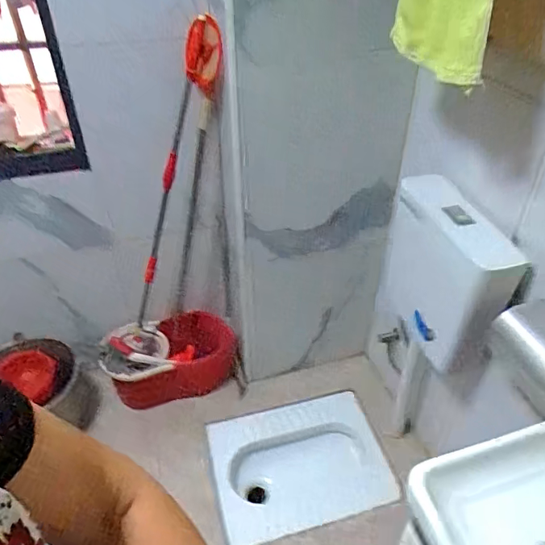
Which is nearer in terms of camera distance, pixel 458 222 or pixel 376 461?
pixel 458 222

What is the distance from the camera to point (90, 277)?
5.029 ft

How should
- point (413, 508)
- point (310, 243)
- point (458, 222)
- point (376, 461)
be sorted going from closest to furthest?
point (413, 508), point (458, 222), point (310, 243), point (376, 461)

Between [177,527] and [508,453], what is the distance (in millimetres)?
582

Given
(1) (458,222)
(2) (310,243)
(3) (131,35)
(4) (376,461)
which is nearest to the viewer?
(1) (458,222)

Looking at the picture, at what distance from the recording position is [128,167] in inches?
56.11

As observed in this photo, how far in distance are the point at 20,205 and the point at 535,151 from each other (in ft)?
4.51

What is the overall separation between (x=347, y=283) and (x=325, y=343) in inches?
11.75

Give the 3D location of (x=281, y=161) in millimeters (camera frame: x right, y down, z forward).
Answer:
(30, -357, 1555)

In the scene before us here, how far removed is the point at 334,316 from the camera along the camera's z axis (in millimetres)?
1836

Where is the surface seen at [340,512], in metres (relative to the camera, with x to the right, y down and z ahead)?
(0.233, 0.820, 1.639)

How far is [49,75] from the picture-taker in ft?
4.39

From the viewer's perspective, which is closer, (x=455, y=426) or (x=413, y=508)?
(x=413, y=508)

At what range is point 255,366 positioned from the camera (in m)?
1.99

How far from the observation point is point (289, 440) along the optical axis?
1779 mm

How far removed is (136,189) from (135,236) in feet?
0.47

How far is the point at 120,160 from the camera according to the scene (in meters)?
1.42

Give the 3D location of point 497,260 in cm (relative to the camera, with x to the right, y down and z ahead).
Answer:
(51.6, -2.7, 109.6)

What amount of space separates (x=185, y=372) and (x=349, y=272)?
674 millimetres

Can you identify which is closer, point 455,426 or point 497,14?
point 497,14

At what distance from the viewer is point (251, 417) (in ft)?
5.75

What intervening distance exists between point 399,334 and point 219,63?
3.432ft

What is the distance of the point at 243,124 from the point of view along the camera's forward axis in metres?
1.35
